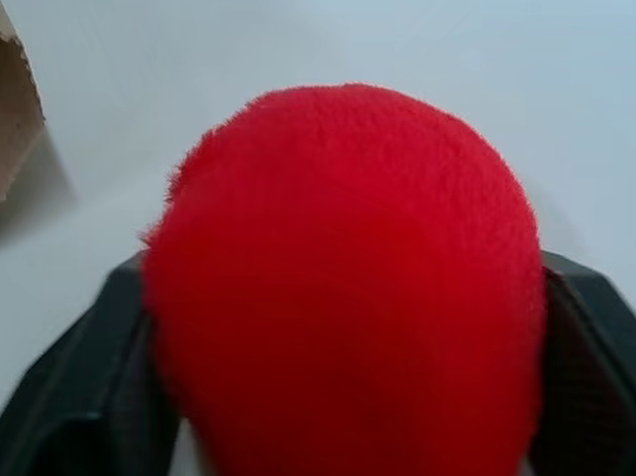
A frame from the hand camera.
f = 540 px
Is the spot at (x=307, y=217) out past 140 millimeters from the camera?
no
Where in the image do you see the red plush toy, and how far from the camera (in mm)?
(x=349, y=313), 60 millimeters
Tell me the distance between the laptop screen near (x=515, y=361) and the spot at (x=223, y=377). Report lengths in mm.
The camera can't see the laptop screen from here.
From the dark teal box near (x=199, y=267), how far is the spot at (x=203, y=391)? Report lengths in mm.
No dark teal box in view, so I can't say.
